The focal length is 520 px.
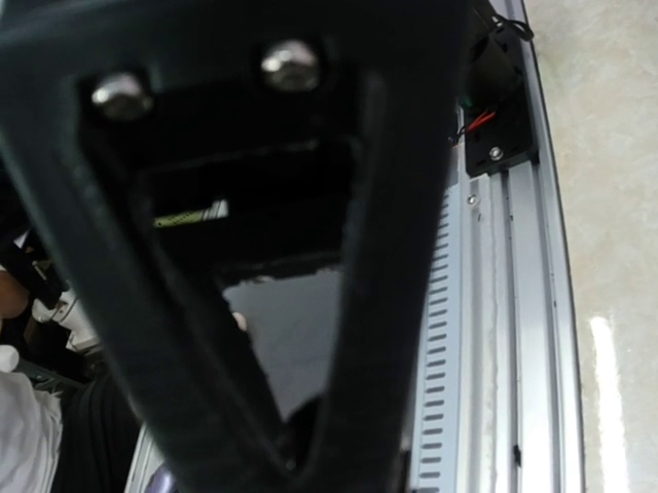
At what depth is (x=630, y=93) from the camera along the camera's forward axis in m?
0.385

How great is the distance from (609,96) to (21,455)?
959 millimetres

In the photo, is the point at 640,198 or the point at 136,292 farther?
the point at 640,198

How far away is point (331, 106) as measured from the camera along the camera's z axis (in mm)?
63

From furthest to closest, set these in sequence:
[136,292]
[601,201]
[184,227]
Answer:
1. [601,201]
2. [184,227]
3. [136,292]

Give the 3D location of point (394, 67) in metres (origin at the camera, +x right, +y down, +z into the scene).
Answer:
(0.008, -0.019, 0.055)

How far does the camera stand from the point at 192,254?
0.114 m

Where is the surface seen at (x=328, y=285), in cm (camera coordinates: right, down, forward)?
(0.5, 4.0, 54.9)

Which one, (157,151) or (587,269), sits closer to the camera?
(157,151)

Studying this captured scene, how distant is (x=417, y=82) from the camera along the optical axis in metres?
0.055

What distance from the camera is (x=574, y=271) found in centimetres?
35.4

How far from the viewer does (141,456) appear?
2.157 ft

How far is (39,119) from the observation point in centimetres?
5.4

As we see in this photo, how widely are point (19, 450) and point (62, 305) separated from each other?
26.5 centimetres

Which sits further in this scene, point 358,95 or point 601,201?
point 601,201

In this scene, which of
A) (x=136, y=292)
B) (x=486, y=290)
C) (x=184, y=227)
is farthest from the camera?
(x=486, y=290)

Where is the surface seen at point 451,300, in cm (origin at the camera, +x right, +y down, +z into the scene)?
(10.4, 4.4, 42.1)

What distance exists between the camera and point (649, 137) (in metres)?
0.355

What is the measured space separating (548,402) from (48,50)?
0.347 metres

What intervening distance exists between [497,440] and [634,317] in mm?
122

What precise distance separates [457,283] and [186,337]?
391 millimetres

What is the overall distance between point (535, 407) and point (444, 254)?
0.163 metres

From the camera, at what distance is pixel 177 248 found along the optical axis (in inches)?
4.45
